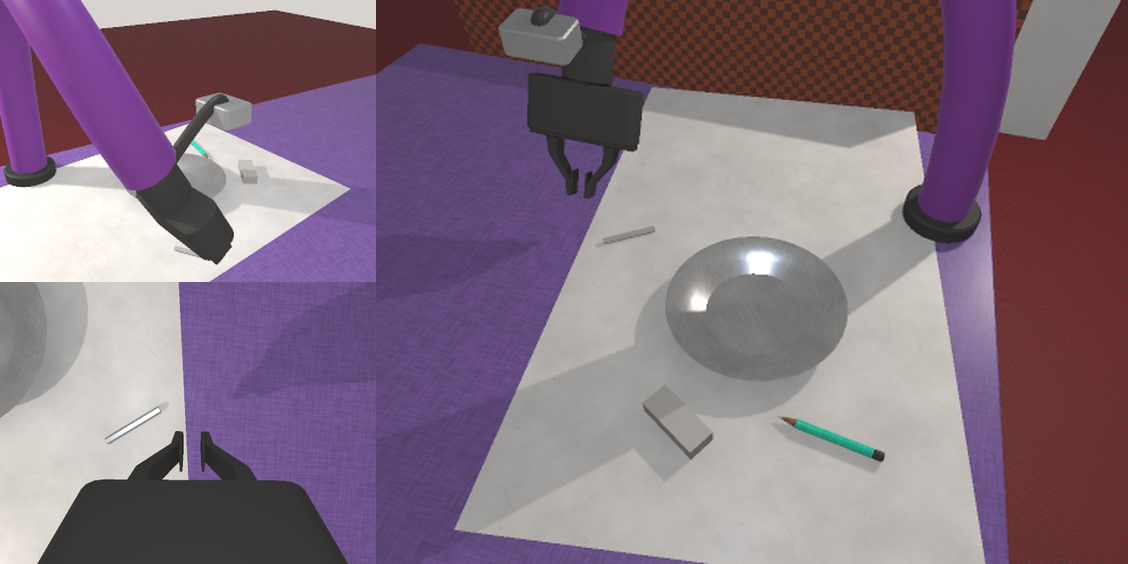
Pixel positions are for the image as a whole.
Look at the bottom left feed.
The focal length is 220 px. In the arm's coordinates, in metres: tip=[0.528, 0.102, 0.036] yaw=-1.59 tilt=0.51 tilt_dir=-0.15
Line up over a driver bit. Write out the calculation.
Driver bit: at (132, 425)
Going straight down, the gripper lands at: (188, 435)
Error right in the picture ≈ -0.053 m
Error up in the picture ≈ 0.010 m
Picture right, in the arm's axes = (cos(yaw), sin(yaw)) = (cos(-1.59), sin(-1.59)) = (-0.019, -1.000)
Picture up, in the arm's axes = (-sin(yaw), cos(yaw)) = (1.000, -0.019)
Move = error right × picture right + error up × picture up = -0.053 × (-0.019, -1.000) + 0.010 × (1.000, -0.019) = (0.011, 0.053) m
Goal = tip + move = (0.528, 0.102) + (0.011, 0.053) = (0.539, 0.155) m
Length of the move = √(0.011² + 0.053²) = 0.054 m
Already lined up (within 0.02 m)? 0.054 ≥ 0.02, so no
